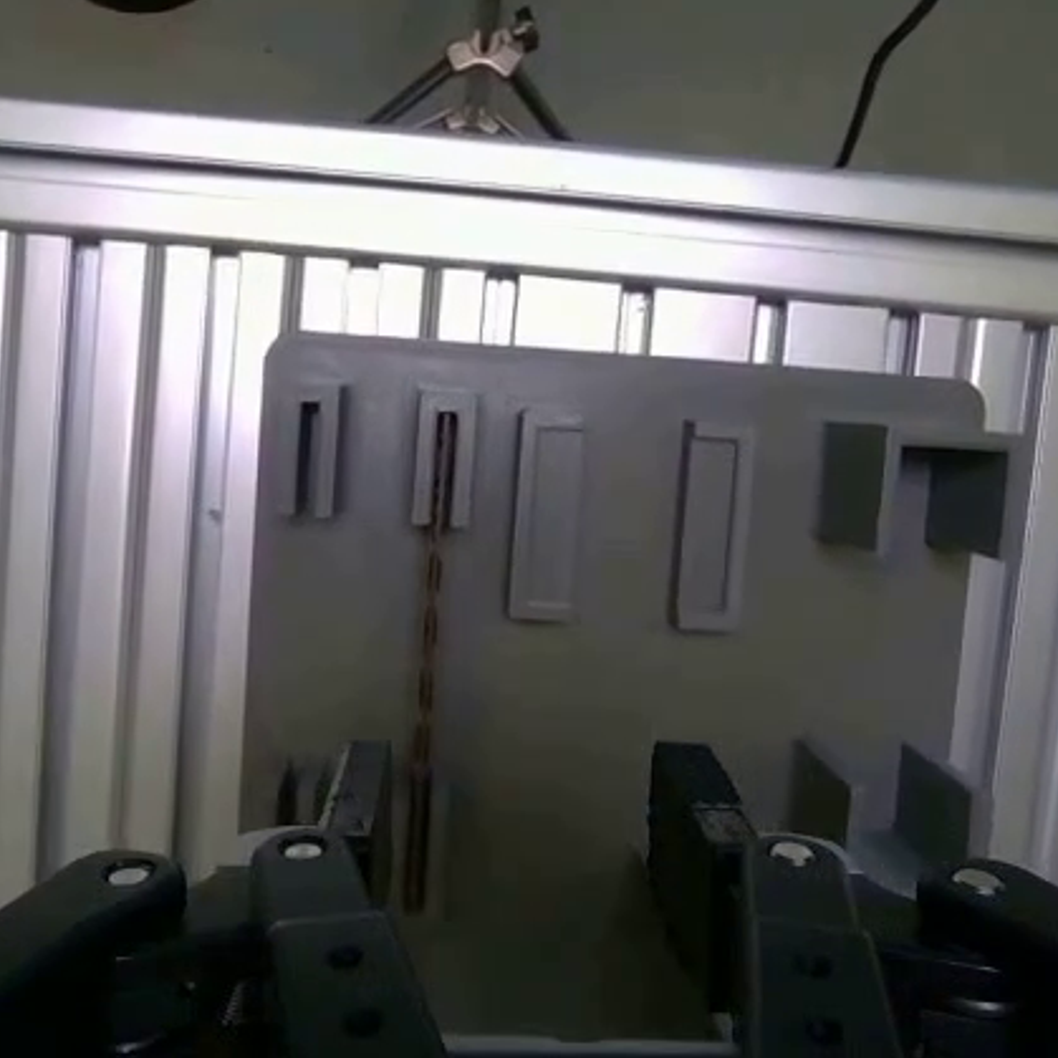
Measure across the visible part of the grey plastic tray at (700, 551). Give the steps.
True span ≈ 20.5 cm
Edge pixels: (247, 673), (950, 722)
Span in pixels = √((950 - 247)² + (722 - 673)²) = 705 px
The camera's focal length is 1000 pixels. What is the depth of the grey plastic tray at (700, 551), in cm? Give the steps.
Depth = focal length · true span / span in pixels = 1000 · 20.5 / 705 = 29.1 cm
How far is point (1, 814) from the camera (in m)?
0.293
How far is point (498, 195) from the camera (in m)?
0.286
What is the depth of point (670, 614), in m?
0.285
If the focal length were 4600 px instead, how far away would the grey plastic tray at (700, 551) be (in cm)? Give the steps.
Depth = focal length · true span / span in pixels = 4600 · 20.5 / 705 = 133.8 cm
